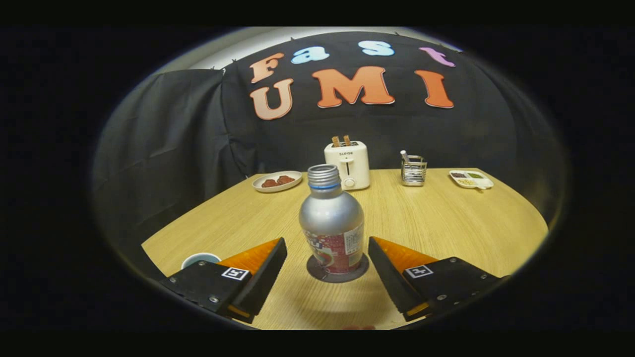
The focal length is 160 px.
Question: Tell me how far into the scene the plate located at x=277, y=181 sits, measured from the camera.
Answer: Its depth is about 0.723 meters.

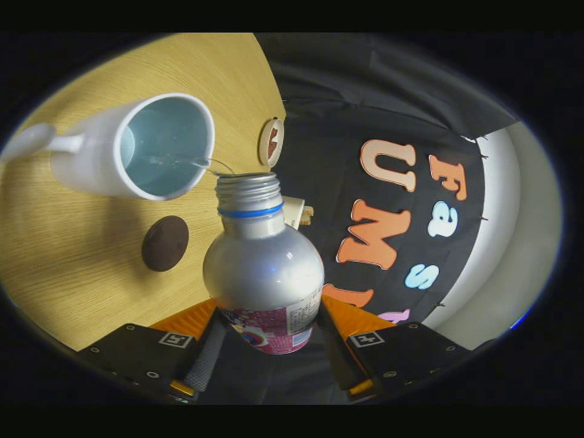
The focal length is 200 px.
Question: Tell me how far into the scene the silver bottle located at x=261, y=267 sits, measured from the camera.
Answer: Its depth is about 0.087 meters.

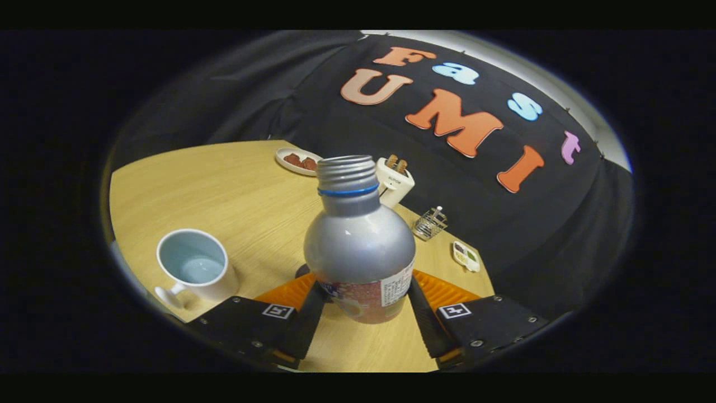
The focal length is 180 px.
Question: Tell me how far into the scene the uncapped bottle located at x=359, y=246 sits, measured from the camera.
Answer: Its depth is about 0.088 meters.

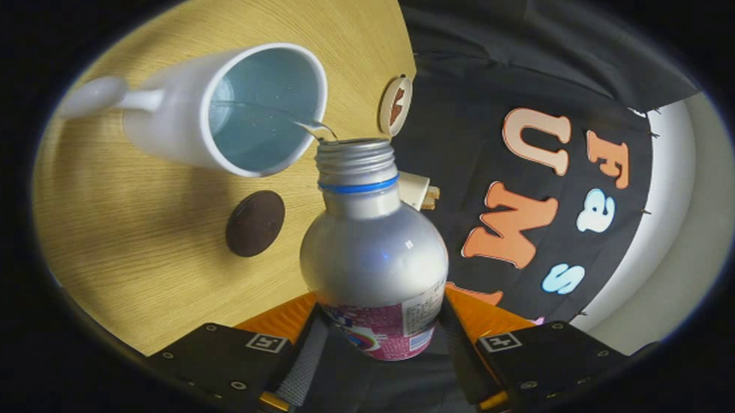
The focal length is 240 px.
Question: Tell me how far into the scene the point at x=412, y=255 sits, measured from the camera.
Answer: Its depth is about 0.094 meters.

